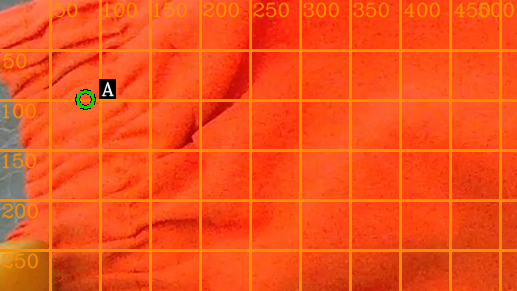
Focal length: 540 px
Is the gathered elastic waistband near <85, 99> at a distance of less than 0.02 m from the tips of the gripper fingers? No.
